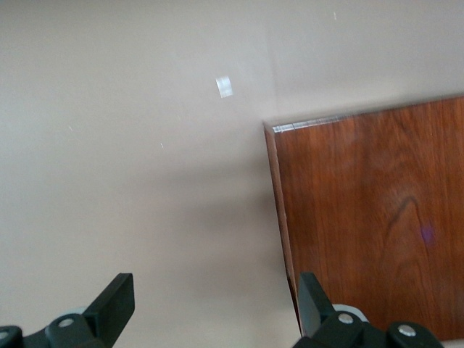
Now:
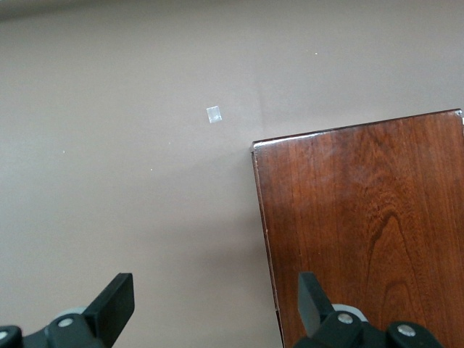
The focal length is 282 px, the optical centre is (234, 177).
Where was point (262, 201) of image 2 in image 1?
[281, 187]
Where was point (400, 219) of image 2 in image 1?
[419, 204]
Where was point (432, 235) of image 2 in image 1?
[449, 219]
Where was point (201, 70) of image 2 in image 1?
[209, 37]
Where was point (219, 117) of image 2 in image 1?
[229, 89]
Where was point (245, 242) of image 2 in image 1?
[257, 215]
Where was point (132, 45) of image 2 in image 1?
[133, 9]
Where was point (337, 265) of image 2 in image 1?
[353, 248]
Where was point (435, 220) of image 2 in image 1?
[453, 205]
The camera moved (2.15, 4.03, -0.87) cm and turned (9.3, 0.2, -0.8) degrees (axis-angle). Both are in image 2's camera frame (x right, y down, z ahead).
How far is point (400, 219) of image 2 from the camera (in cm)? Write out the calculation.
Same point in image 1: (419, 204)
Lens distortion: small
Without the rotation = (419, 204) rotated by (-9.3, -0.2, 0.8) degrees = (422, 254)
Parallax in y = 254 − 219 = 35 px
Pixels from centre = 254 − 177 = 77 px
Depth = (focal length × move down − pixels from centre × move ahead) ÷ parallax = (282 × 4.03 − 77 × (-0.87)) ÷ 35 = (1136.46 − (-66.99)) ÷ 35 = 1203.45 ÷ 35 = 34.4 cm
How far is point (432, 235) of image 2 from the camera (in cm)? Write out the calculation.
Same point in image 1: (449, 219)
Lens distortion: small
Without the rotation = (449, 219) rotated by (-9.3, -0.2, 0.8) degrees = (455, 270)
Parallax in y = 270 − 235 = 35 px
Pixels from centre = 270 − 177 = 93 px
Depth = (focal length × move down − pixels from centre × move ahead) ÷ parallax = (282 × 4.03 − 93 × (-0.87)) ÷ 35 = (1136.46 − (-80.91)) ÷ 35 = 1217.37 ÷ 35 = 34.8 cm
